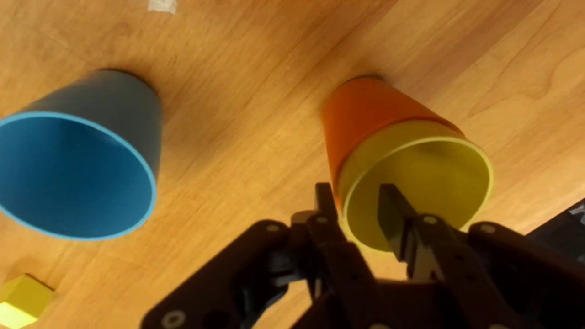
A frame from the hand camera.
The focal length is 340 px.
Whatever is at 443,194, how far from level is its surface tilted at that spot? about 80 deg
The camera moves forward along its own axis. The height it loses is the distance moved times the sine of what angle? about 54 deg
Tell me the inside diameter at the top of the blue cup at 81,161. about 72 millimetres
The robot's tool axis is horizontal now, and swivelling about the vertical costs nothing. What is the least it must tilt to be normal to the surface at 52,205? about 6 deg
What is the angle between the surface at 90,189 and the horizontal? about 86 deg
